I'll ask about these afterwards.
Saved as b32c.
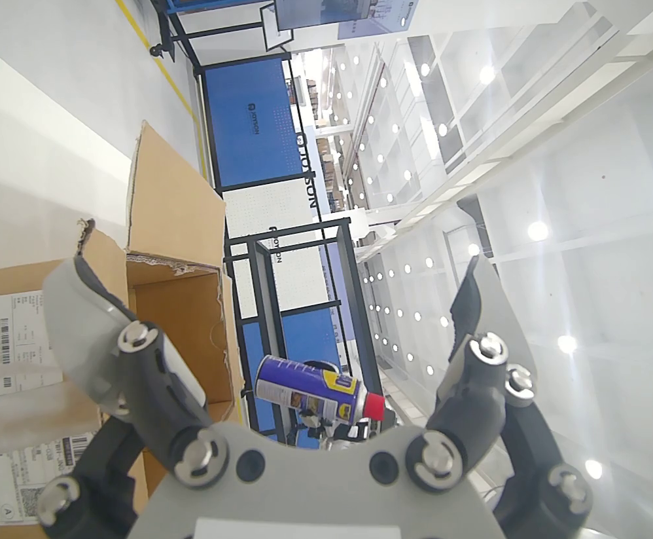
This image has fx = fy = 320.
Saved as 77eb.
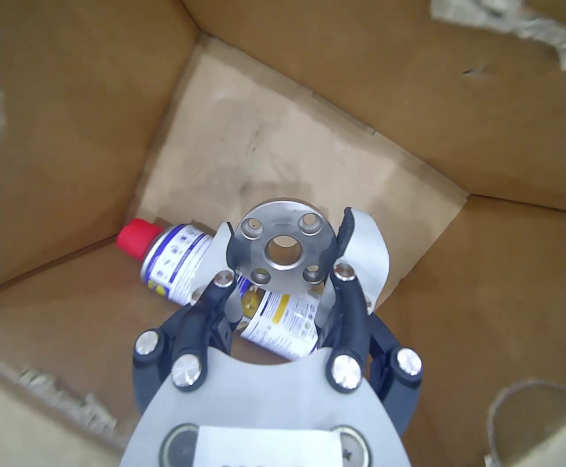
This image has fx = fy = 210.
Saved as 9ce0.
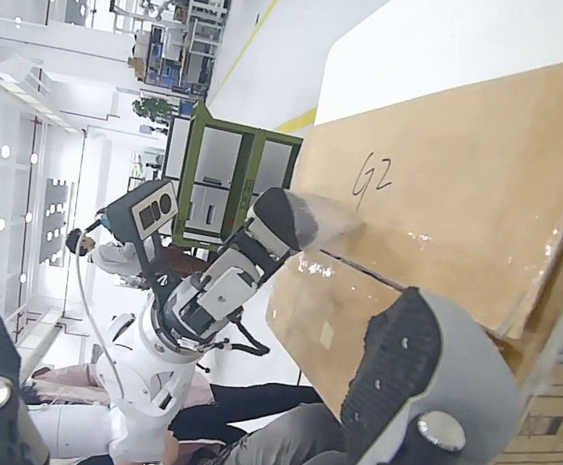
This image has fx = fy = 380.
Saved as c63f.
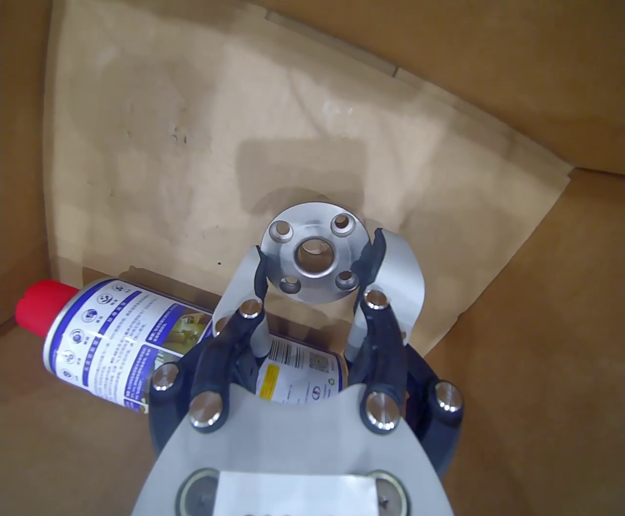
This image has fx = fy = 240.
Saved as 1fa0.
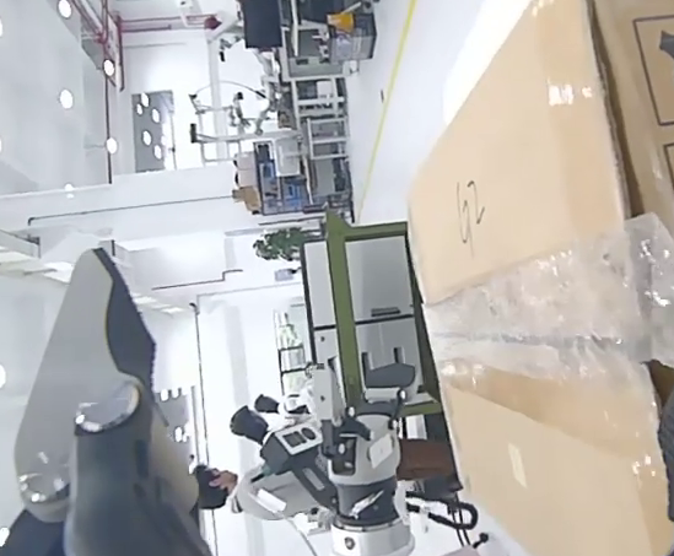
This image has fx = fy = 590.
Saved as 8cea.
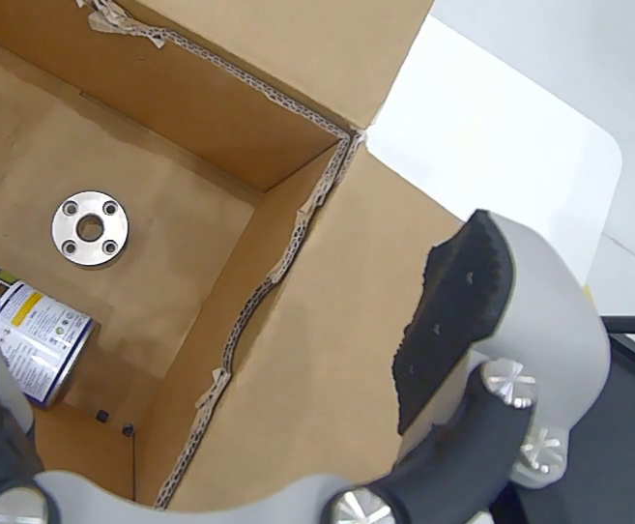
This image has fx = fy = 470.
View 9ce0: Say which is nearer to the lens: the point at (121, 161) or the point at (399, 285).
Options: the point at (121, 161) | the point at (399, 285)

the point at (399, 285)

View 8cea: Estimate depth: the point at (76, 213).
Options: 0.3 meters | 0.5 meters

0.3 meters

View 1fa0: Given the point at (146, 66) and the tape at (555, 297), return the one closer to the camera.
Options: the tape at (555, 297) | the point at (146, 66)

the tape at (555, 297)

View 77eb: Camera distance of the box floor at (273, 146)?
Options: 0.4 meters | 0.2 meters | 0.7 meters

0.2 meters

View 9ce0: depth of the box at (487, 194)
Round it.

0.2 meters

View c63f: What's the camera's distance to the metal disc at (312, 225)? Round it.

0.1 meters

